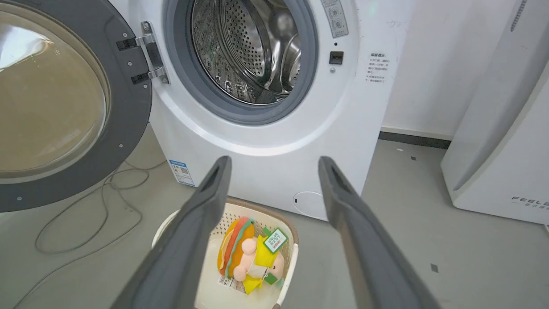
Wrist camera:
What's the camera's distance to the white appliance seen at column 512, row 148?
50 centimetres
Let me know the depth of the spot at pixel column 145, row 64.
49 centimetres
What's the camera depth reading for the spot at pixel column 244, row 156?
59 centimetres
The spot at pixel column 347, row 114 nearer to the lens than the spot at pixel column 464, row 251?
yes
